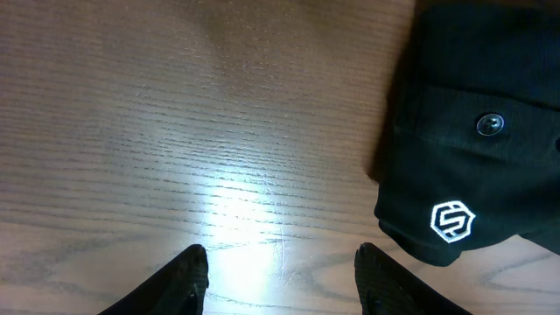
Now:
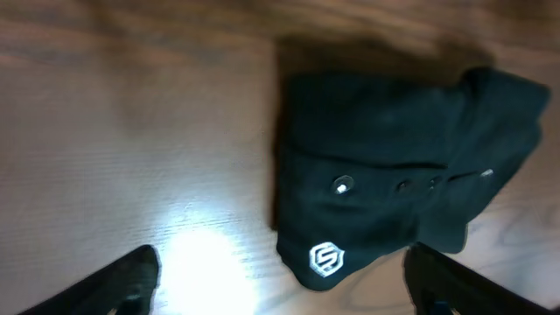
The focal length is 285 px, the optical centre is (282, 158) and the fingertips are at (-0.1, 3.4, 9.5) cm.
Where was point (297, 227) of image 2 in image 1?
[414, 180]
